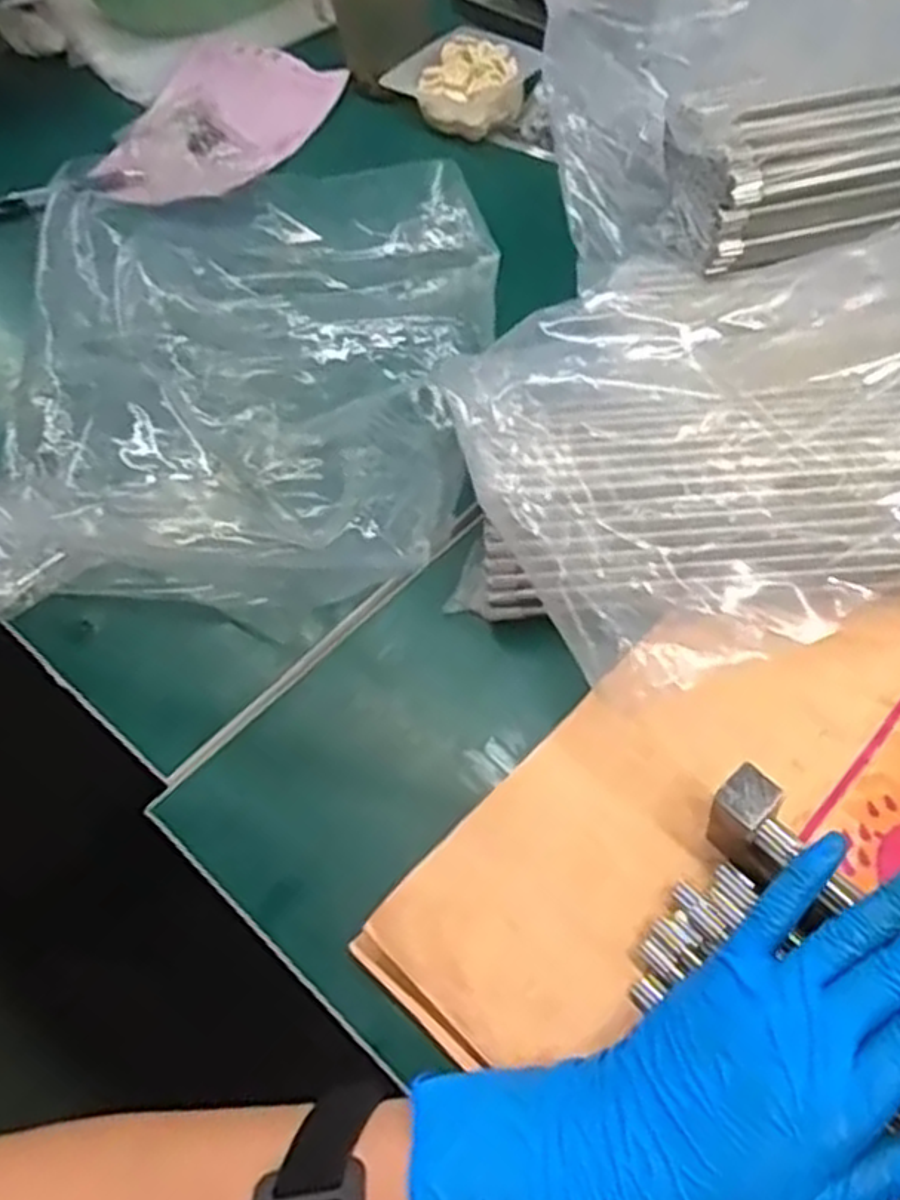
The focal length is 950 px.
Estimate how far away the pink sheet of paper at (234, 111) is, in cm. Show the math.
Edge pixels: (90, 178), (347, 72)
Physical size ~ 20.1 cm
Size in pixels = sqrt((347 - 90)**2 + (178 - 72)**2) = 278 px
Depth = focal length * physical size / size in pixels = 950 * 20.1 / 278 = 68.7 cm
